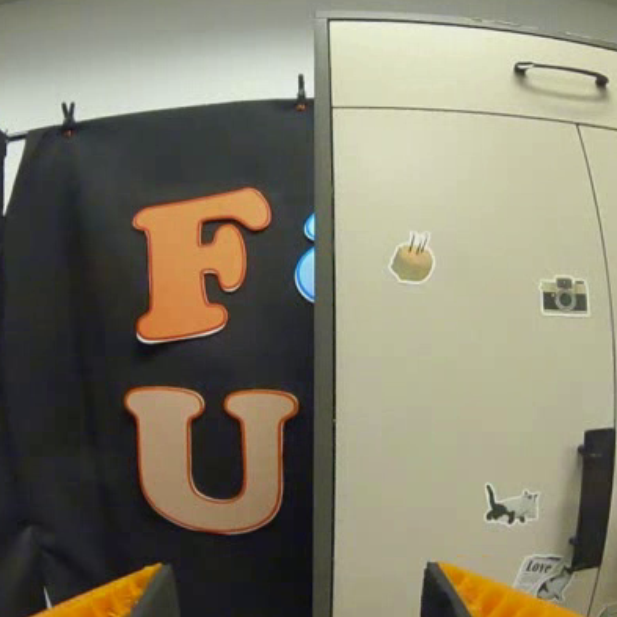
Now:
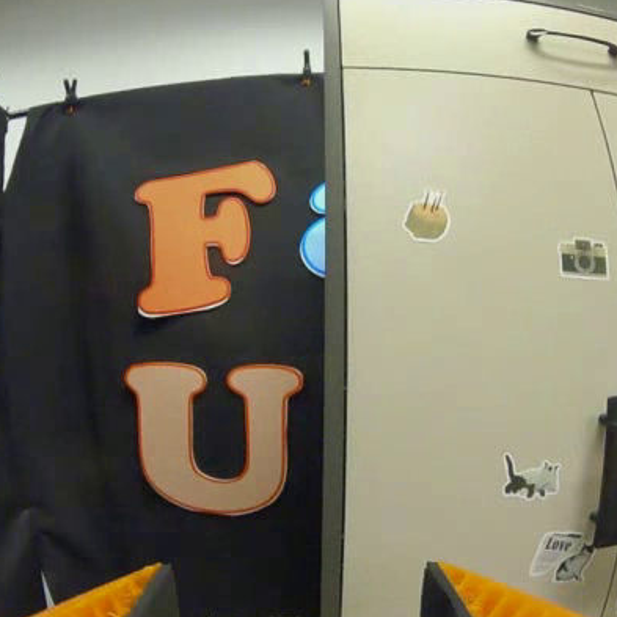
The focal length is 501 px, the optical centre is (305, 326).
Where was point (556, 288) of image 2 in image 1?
[537, 325]
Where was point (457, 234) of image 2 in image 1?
[442, 274]
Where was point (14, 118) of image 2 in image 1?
[13, 141]
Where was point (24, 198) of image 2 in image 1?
[23, 223]
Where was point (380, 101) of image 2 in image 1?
[368, 140]
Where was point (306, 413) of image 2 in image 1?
[301, 437]
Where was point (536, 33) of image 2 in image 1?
[523, 66]
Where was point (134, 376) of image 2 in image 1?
[133, 399]
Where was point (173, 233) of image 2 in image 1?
[170, 260]
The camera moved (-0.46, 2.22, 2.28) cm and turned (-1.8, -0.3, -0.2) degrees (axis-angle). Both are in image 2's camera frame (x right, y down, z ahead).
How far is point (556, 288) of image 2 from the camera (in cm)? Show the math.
Same point in image 1: (537, 325)
Lens distortion: too large to triangulate
Estimated depth ≈ 38.1 cm
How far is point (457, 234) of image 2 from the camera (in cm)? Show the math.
Same point in image 1: (442, 274)
Lens distortion: too large to triangulate
Estimated depth ≈ 39.0 cm
